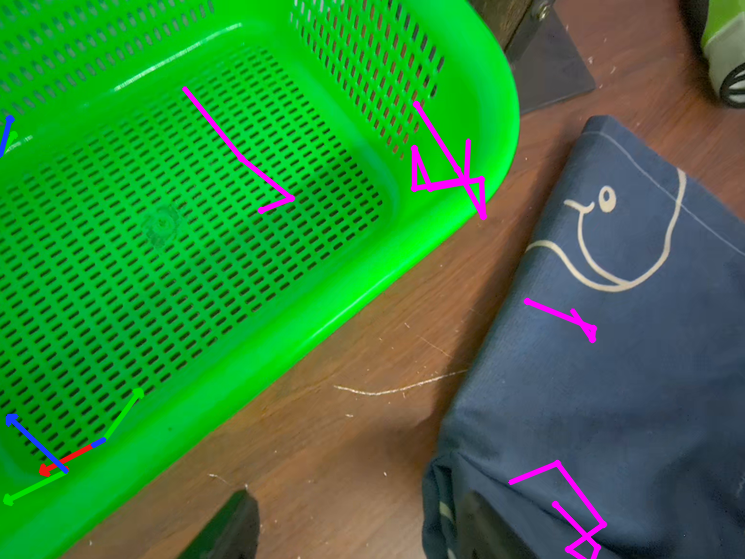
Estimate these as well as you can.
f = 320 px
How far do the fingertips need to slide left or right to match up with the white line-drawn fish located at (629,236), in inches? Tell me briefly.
Estimate: 8.6 inches to the right.
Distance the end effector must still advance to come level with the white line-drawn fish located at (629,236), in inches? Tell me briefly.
7.3 inches along the approach axis.
